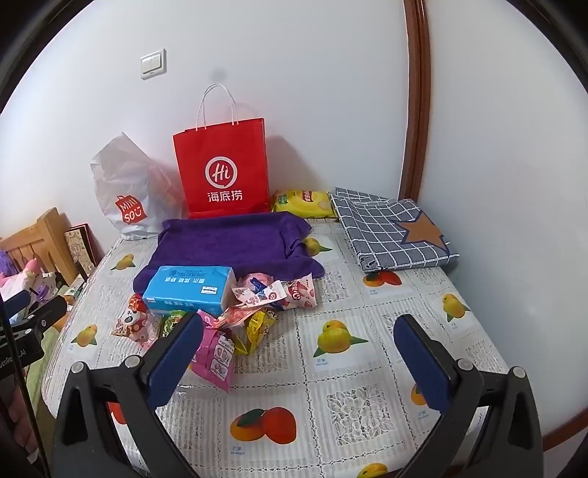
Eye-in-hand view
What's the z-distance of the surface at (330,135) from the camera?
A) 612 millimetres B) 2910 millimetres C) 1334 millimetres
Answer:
A
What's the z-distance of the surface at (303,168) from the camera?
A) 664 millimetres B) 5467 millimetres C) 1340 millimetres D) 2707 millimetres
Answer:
A
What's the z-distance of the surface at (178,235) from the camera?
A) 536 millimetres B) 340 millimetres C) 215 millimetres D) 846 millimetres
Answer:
A
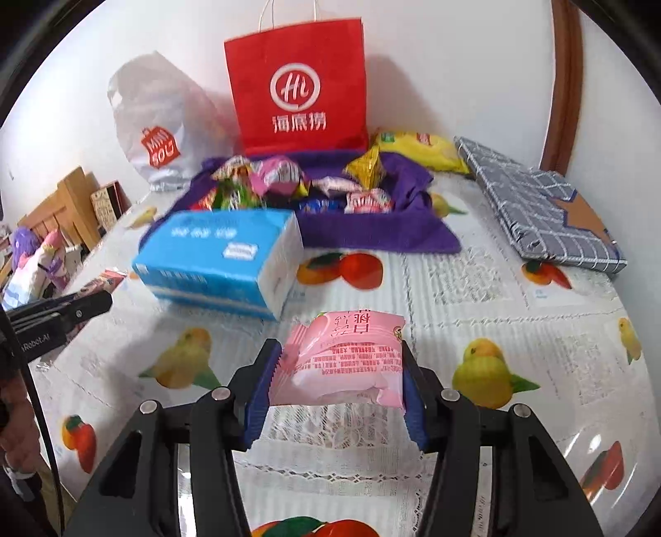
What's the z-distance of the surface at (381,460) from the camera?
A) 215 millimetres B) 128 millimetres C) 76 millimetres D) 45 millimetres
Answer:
B
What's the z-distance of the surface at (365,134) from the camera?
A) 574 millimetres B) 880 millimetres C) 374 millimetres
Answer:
C
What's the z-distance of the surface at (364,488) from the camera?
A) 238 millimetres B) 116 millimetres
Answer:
B
